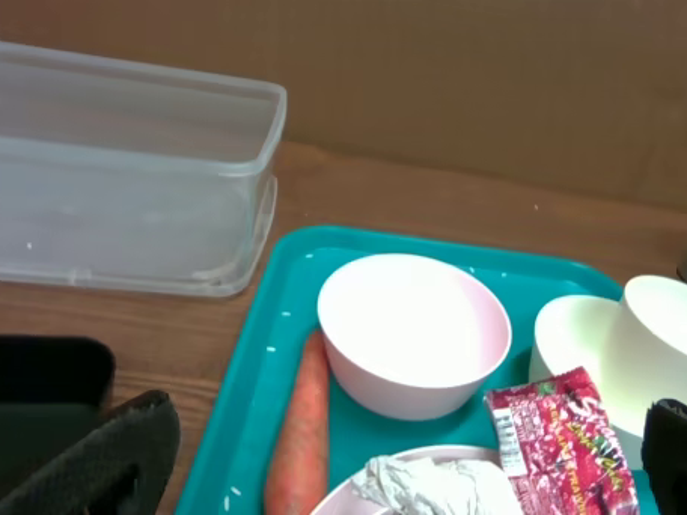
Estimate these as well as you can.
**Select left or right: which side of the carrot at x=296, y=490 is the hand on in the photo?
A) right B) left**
A) right

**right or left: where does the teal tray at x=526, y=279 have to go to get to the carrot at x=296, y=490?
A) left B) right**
A) left

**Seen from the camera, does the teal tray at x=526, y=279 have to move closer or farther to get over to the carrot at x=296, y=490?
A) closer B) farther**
A) closer

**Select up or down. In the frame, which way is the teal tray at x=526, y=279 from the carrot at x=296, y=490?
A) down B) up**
B) up

